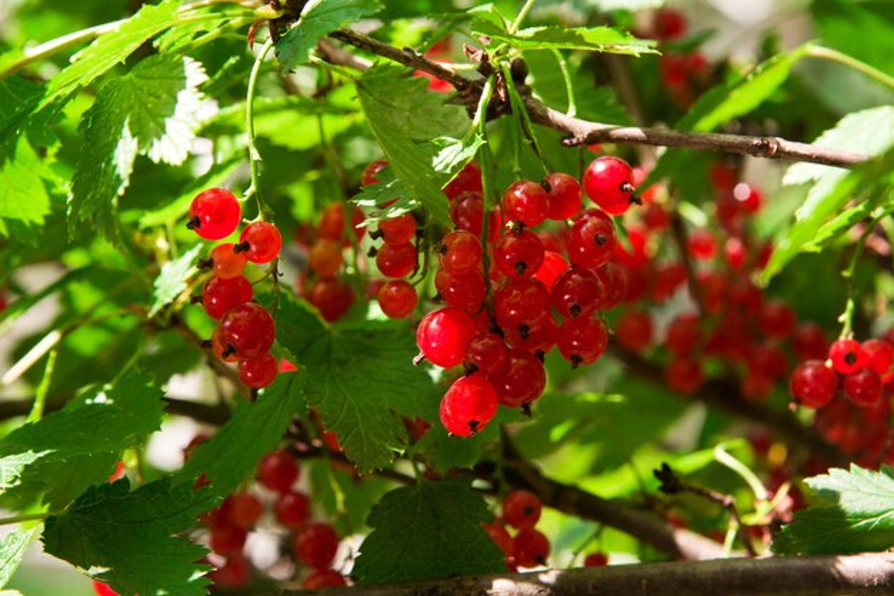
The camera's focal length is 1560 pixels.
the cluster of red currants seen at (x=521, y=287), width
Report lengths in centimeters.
About 2.9 centimeters, judging by the image.
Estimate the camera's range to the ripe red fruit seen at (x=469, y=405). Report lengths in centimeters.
About 24.0 centimeters.
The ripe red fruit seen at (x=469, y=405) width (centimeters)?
Around 0.8 centimeters across.
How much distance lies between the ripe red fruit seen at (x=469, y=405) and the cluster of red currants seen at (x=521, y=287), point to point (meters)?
0.020 meters or so.
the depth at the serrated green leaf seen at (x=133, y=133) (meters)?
Its depth is about 0.252 meters.
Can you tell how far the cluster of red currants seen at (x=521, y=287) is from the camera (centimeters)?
23.8 centimeters from the camera.
